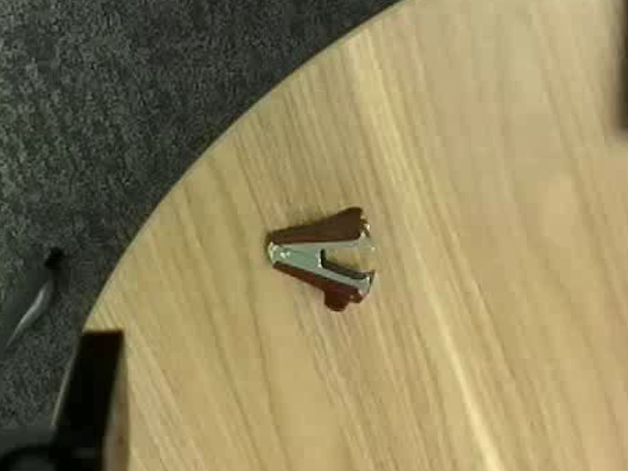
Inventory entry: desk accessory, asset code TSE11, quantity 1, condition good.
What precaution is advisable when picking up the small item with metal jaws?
Avoid touching the pointed tips.
please estimate depth for the brown staple remover at (328,259)
(in cm)
56.7
What's the distance to point (84,316) from the camera position? (in cm)
148.9
What's the additional depth of point (142,14) compared with point (543,99)? (in cm)
76.8
What distance separates point (575,443) from the camera? (in cm)
60.5
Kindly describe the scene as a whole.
A staple remover with brown grips and metal jaws rests on a light wood-grained tabletop with a rounded edge. Dark grey carpet is visible beyond the table on the left. Dark, blurred shapes intrude at the left and right edges of the view.
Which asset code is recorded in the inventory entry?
TSE11
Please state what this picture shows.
The picture shows a brown and silver staple remover lying on a light wooden surface with a curved edge.
